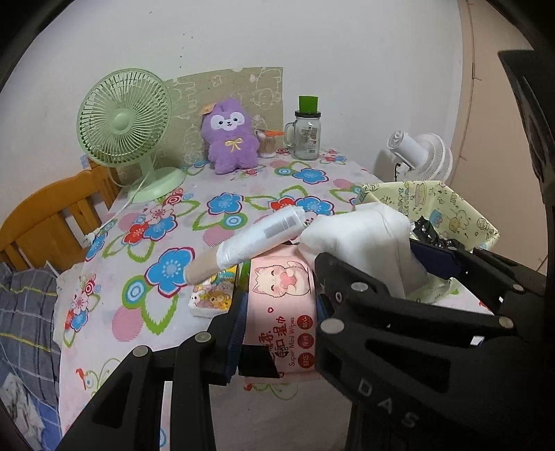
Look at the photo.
the spot at pixel <136, 99> depth value:
10.6 inches
the spot at pixel <164, 325> depth value:
8.7 inches
the spot at pixel <294, 353>/the spot at pixel <305, 201> farther from lens:
The spot at pixel <305, 201>
the spot at pixel <256, 380> z-depth:
3.7 inches
